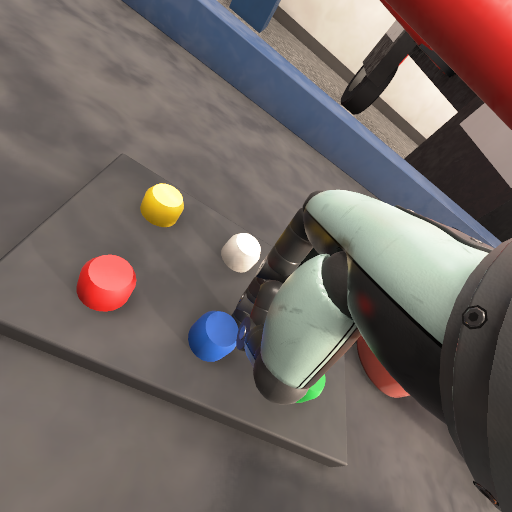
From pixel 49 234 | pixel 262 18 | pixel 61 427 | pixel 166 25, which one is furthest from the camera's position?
pixel 262 18

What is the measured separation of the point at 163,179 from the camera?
0.226 m

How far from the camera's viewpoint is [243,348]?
139 mm

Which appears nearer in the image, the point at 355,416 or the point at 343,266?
the point at 343,266

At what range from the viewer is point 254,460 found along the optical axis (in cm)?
16.6

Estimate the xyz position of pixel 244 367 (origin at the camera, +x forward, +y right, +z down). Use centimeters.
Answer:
(17.6, -0.7, 6.7)

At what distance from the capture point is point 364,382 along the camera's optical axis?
248 millimetres

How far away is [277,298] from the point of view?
0.329 ft

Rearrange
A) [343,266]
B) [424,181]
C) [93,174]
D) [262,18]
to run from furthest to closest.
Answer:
[262,18], [424,181], [93,174], [343,266]

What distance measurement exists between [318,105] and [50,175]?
0.366 m

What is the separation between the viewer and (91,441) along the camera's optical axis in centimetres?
13.3

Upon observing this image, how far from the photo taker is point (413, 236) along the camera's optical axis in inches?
2.90

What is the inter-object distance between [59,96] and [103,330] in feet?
0.672

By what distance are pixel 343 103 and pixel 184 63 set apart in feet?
11.371

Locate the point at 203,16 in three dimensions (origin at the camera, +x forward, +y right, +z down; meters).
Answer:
(0.381, -0.068, -0.310)

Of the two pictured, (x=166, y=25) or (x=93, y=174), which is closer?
(x=93, y=174)

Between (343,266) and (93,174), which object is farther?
(93,174)

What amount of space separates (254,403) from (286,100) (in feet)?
1.349

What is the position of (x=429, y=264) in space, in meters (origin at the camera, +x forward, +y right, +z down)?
(0.065, 0.038, 0.002)

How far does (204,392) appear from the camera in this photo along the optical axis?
156mm

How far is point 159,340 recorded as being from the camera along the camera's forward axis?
0.517 ft

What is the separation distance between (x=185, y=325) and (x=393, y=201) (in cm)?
46.0

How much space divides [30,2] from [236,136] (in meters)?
0.228
